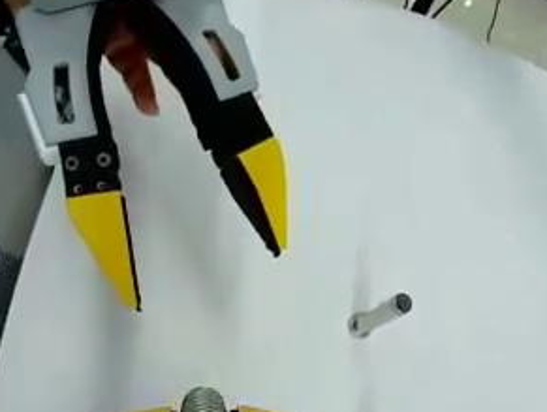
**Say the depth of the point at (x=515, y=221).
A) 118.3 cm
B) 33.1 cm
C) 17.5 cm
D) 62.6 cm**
B

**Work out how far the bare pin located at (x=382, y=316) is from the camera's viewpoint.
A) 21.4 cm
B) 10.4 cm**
A

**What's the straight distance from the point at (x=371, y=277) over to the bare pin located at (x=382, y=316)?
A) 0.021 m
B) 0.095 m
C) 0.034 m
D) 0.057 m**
D

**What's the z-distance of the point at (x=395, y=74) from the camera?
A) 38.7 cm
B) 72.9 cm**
A

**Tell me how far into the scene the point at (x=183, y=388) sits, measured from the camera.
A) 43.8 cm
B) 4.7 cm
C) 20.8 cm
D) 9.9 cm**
C

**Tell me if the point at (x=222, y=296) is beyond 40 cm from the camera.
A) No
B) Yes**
A

